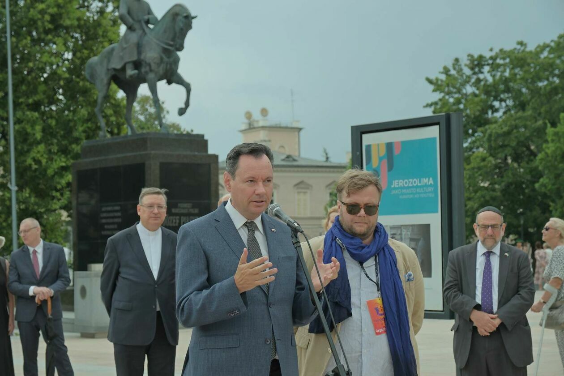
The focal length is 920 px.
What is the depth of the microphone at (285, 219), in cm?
448.0
